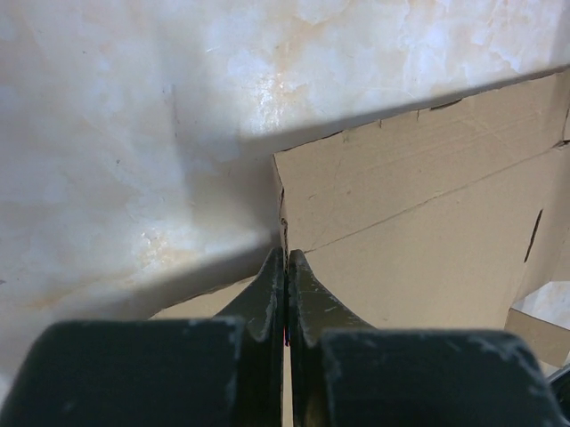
Give the depth of pixel x=268, y=121 relative to the camera. (Unit: cm) Tell me briefly. Answer: 16.2 cm.
distance from pixel x=110, y=99 to pixel x=473, y=232? (Unit: cm) Answer in a sentence. Answer: That's roughly 26.2 cm.
Depth of pixel x=203, y=120 from the viewer? (Unit: cm) Tell me briefly. Answer: Depth: 14.9 cm.
How far does pixel x=506, y=262 lie from the point of view of this shot? (Unit: cm) Tell me briefly. Answer: Estimated at 31.7 cm.
